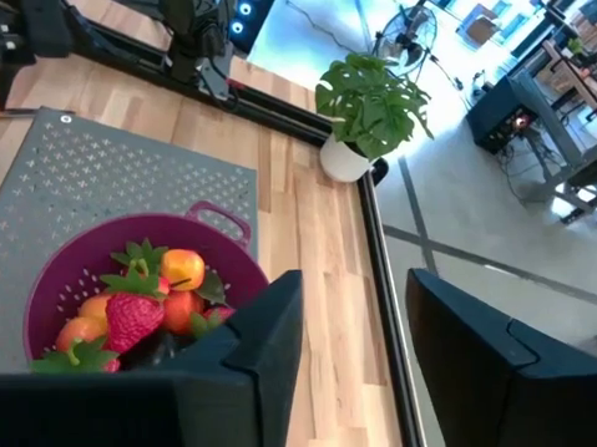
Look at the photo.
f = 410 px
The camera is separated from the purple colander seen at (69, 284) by 10.2 inches.
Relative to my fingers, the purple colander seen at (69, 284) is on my left.
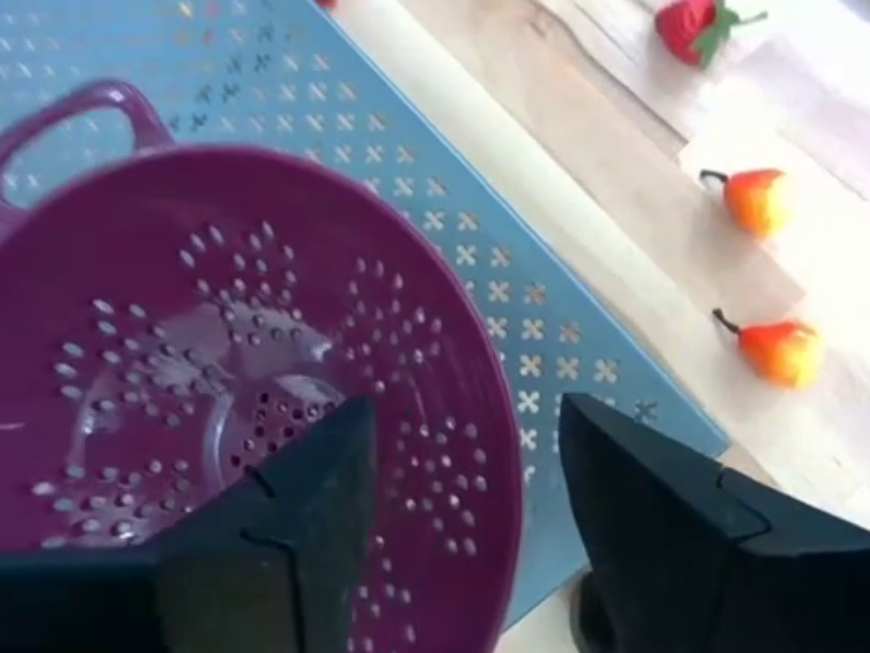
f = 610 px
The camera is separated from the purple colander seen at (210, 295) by 7.1 inches.
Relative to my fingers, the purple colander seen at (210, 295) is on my left.
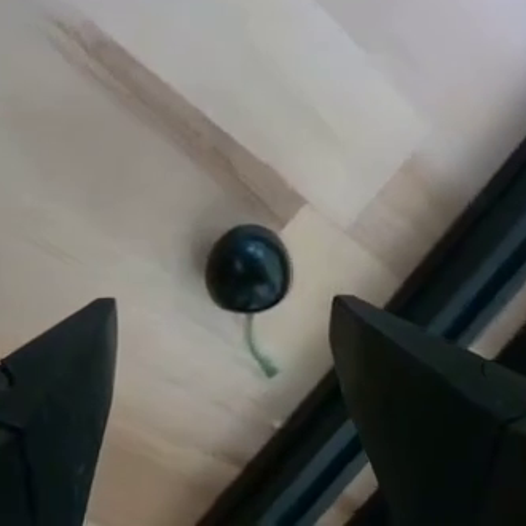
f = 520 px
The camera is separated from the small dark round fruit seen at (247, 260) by 5.7 inches.
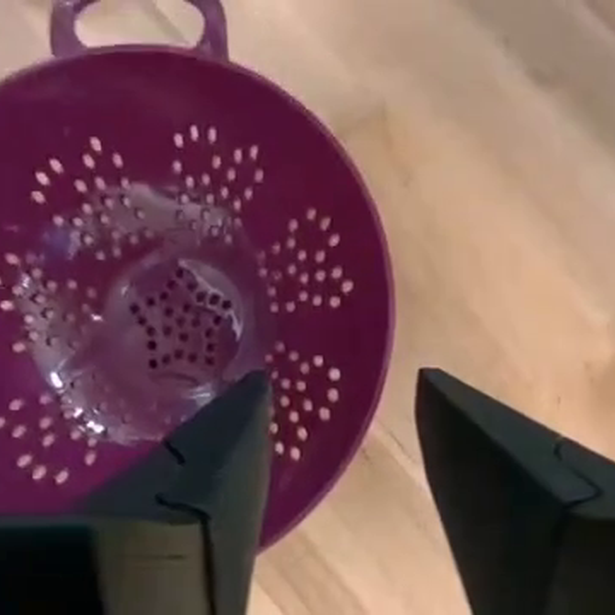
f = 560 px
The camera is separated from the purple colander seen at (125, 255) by 8.4 inches.
